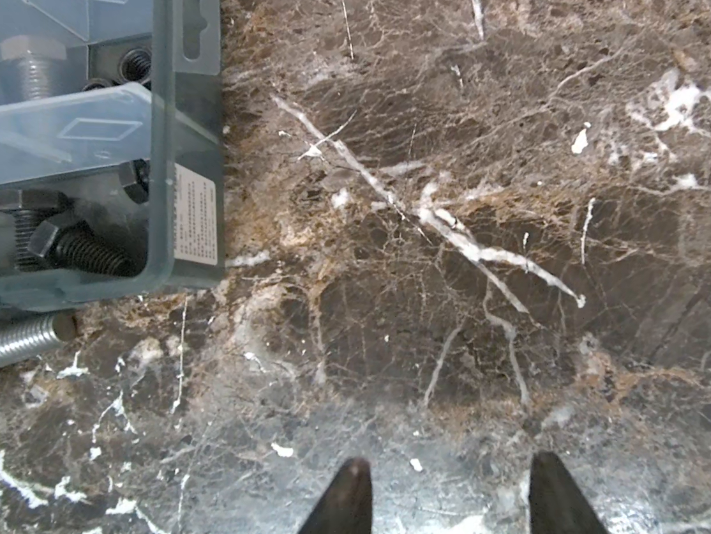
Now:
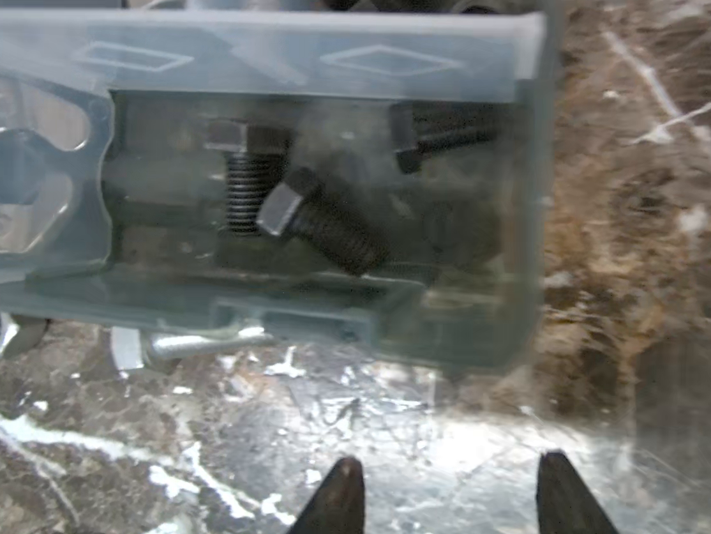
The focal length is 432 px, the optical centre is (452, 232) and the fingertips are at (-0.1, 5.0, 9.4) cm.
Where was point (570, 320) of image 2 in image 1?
[272, 283]
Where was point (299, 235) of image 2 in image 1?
[64, 256]
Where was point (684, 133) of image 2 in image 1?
[328, 147]
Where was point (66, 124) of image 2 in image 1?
out of view
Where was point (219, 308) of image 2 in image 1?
out of view
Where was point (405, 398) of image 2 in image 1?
[162, 370]
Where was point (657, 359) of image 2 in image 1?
[332, 296]
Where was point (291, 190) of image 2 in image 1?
[52, 225]
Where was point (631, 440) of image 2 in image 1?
[323, 358]
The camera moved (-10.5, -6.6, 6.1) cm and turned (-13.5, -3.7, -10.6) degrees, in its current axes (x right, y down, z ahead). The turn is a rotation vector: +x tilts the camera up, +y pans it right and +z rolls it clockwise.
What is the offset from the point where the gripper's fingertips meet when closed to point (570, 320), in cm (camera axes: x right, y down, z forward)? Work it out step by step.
Match in image 1: (272, 283)
Lens distortion: small
Corrected for the turn = (272, 283) rotated by (13.5, 3.7, 10.6) degrees = (306, 150)
Parallax in x = 306 − 570 = -264 px
Pixels from centre = 306 − 452 = -146 px
Depth = (focal length × move right − pixels from centre × move ahead) / parallax = (432 × (-10.5) − (-146) × 6.1) / (-264) = (-4536 − (-890.6)) / (-264) = -3645.4 / (-264) = 13.8 cm
Right of the camera ≈ 3.8 cm
Down from the camera ≈ 2.6 cm
From the fingertips = (right, down, depth) − fingertips = (3.8, 2.6, 13.8) − (-0.1, 5.0, 9.4) = (3.9, -2.4, 4.4) cm
Is that point where the fingertips would close? no
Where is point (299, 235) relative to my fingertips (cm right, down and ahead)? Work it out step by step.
Match in image 1: (64, 256)
Lens distortion: small
Corrected for the turn = (64, 256) rotated by (13.5, 3.7, 10.6) degrees = (111, 87)
Parallax in x = 111 − 299 = -188 px
Pixels from centre = 111 − 452 = -341 px
Depth = (focal length × move right − pixels from centre × move ahead) / parallax = (432 × (-10.5) − (-341) × 6.1) / (-188) = (-4536 − (-2080.1)) / (-188) = -2455.9 / (-188) = 13.1 cm
Right of the camera = (x − centre x) × depth / focal length = (299 − 452) × 13.1 / 432 = -4.6 cm
Down from the camera = (y − centre y) × depth / focal length = (235 − 232) × 13.1 / 432 = 0.1 cm
From the fingertips = (right, down, depth) − fingertips = (-4.6, 0.1, 13.1) − (-0.1, 5.0, 9.4) = (-4.5, -4.9, 3.7) cm
Is that point where the fingertips would close? no
